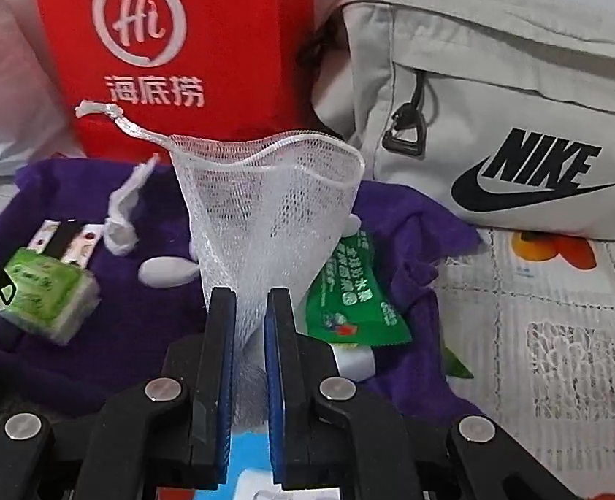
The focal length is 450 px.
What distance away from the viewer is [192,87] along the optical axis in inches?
13.14

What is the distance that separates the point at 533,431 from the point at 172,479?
0.823 feet

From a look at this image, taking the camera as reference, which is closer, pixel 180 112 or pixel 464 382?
pixel 464 382

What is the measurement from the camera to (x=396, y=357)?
0.825ft

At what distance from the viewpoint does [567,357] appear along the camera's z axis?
276 mm

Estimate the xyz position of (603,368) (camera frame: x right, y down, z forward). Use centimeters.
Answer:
(21.4, 9.2, 26.5)

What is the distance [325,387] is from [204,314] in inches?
8.98

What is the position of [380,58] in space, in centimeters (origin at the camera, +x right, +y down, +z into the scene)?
(5.7, -13.9, 31.0)

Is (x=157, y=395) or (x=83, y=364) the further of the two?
(x=83, y=364)

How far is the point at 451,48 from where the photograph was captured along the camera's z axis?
28.2 cm

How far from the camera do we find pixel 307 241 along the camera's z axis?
5.54 inches

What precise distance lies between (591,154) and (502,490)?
317mm

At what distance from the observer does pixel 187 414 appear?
0.076 m

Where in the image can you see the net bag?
(270, 216)

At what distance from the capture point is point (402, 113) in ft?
1.046

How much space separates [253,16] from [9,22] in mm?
282

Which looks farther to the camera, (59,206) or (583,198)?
(59,206)

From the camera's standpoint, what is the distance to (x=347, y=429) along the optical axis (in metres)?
0.074
